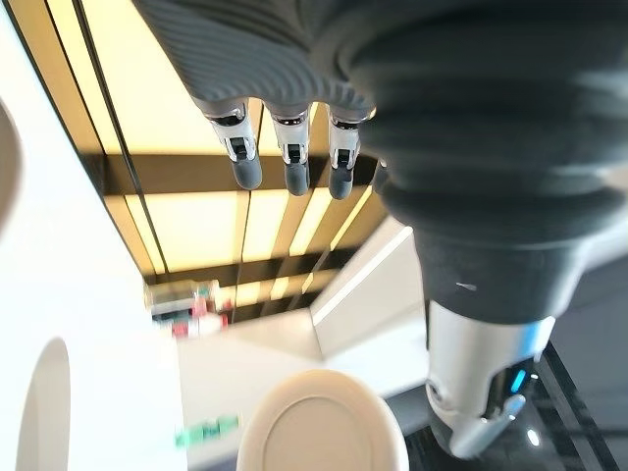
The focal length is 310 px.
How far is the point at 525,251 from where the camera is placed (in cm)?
6.5

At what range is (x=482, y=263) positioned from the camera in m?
0.072

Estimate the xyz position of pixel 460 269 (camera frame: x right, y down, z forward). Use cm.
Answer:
(3.5, 0.4, 7.6)

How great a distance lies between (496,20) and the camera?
0.143 ft

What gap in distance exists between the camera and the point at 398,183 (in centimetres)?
7.0

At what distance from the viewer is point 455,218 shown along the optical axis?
66 millimetres

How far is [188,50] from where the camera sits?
70mm

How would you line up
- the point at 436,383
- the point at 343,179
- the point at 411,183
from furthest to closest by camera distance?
the point at 343,179, the point at 436,383, the point at 411,183

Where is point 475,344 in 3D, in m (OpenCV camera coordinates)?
(0.047, 0.028, 0.093)

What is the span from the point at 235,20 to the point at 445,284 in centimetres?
7.7

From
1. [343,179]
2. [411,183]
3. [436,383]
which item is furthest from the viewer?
[343,179]

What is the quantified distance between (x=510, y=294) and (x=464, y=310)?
0.045ft

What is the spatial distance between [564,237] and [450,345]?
5.2 centimetres

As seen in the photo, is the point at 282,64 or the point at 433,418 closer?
the point at 282,64

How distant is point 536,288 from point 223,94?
95 millimetres

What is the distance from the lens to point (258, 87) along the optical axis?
0.082m

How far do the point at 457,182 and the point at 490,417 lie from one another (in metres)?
0.100

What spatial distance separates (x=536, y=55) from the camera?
4.4 cm

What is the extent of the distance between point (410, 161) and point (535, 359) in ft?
0.261

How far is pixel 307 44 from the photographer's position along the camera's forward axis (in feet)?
0.205

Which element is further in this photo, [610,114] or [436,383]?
[436,383]

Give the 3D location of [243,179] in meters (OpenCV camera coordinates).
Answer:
(-0.047, -0.045, 0.187)

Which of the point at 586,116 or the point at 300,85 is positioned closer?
the point at 586,116
